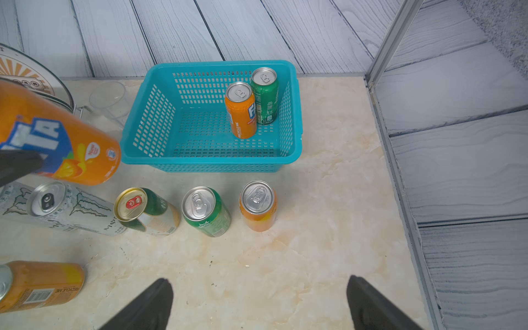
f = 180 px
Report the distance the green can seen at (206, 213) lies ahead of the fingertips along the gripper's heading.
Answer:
16.4 centimetres.
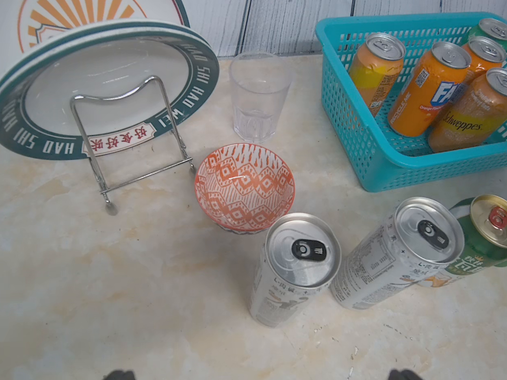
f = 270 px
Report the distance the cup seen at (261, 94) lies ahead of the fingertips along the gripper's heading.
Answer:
29.9 centimetres.
